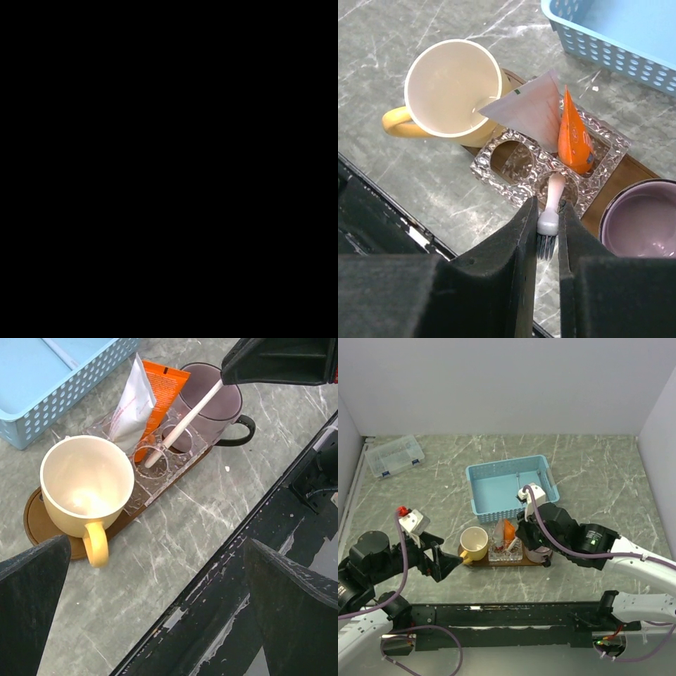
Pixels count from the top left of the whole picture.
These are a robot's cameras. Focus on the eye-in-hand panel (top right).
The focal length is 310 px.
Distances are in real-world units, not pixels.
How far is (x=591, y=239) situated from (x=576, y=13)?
1.076 ft

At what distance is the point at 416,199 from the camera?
1.305 ft

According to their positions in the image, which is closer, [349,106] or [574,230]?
[574,230]

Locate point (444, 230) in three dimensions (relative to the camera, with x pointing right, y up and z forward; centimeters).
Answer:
(-7.3, -7.4, 38.4)

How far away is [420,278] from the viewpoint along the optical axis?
0.035 metres

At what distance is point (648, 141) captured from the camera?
322 mm

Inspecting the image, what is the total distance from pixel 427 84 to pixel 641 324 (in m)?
0.276

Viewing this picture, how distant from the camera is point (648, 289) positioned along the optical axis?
0.029 meters

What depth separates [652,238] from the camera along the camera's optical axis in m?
0.285

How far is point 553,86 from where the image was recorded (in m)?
0.173

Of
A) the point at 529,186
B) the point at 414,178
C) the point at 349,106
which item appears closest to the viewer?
the point at 529,186

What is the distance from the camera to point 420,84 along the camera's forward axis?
10.65 inches

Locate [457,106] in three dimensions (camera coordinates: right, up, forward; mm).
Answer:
(-47, 63, 320)

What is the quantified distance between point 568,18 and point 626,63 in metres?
0.087

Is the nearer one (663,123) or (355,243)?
(663,123)

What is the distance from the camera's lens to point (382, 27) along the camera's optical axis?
0.436 meters

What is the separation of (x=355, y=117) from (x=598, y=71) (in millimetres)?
315
